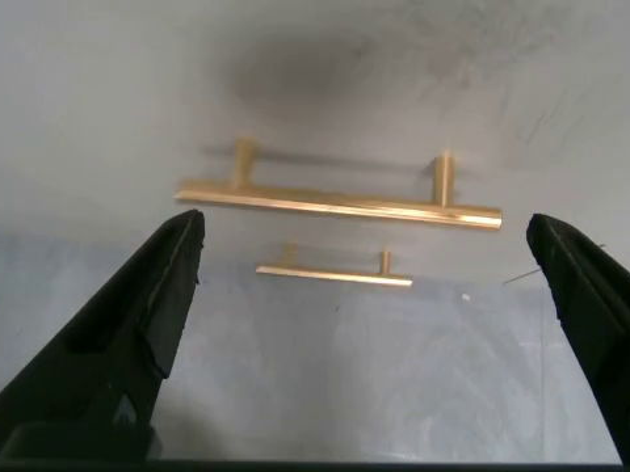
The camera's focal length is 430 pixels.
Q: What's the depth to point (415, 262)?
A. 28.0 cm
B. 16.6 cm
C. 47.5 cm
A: C. 47.5 cm
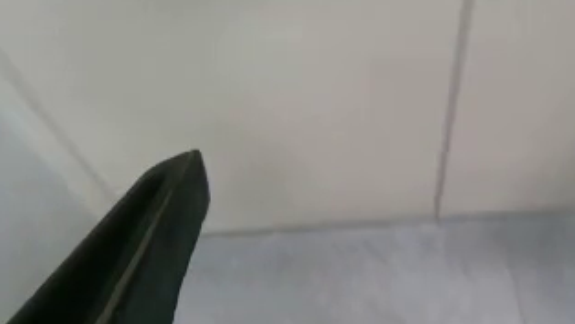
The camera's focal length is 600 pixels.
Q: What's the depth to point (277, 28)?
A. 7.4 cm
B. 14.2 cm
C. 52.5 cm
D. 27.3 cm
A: C. 52.5 cm
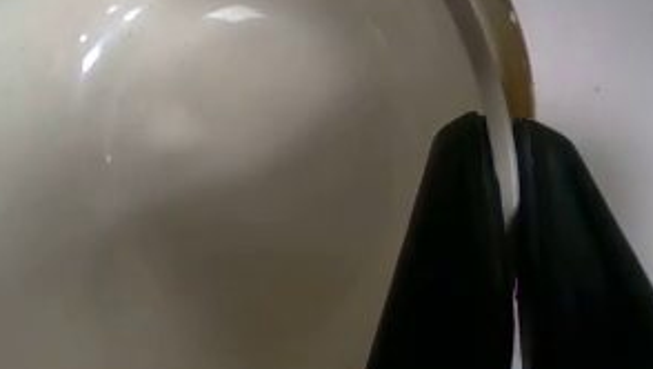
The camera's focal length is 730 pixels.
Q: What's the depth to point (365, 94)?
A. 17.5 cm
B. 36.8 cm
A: A. 17.5 cm
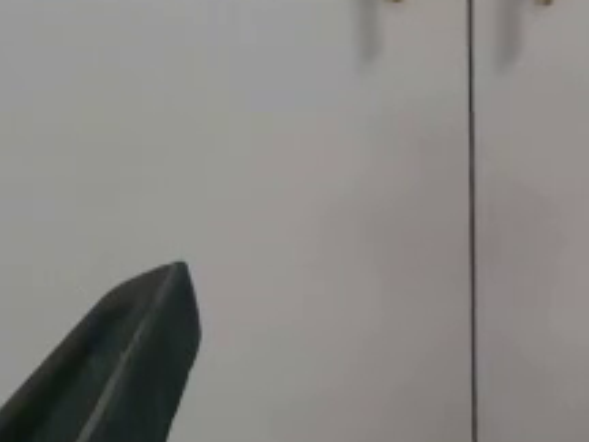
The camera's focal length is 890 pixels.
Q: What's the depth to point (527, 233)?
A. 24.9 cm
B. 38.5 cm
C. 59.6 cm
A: C. 59.6 cm
